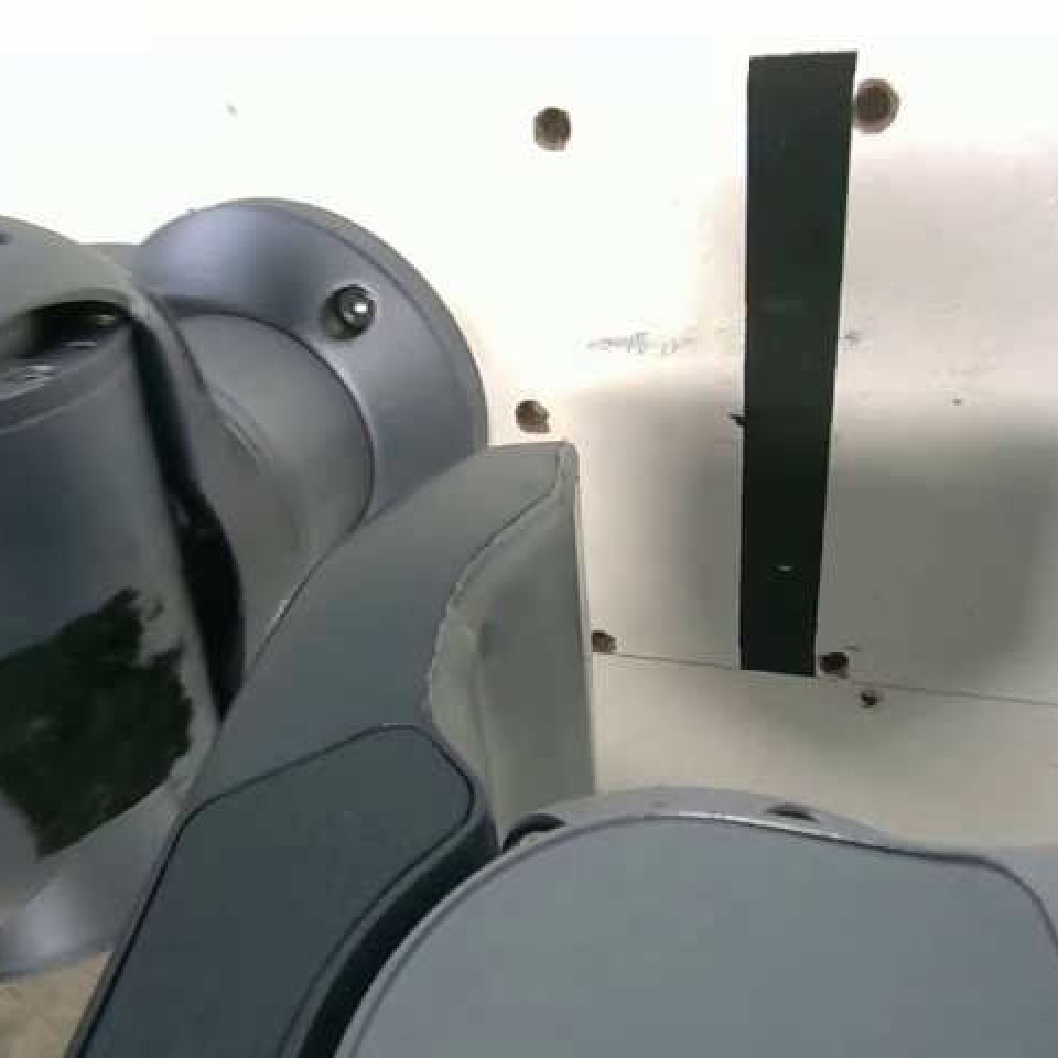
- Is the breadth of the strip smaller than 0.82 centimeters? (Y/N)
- N
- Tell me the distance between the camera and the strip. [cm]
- 19.2 centimeters
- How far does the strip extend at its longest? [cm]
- 14.8 centimeters
